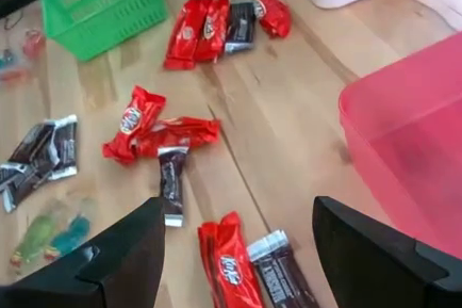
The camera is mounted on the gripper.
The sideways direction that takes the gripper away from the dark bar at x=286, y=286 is left.
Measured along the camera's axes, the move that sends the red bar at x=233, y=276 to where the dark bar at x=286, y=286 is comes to 4 centimeters to the right, 0 centimeters down and 1 centimeter back.
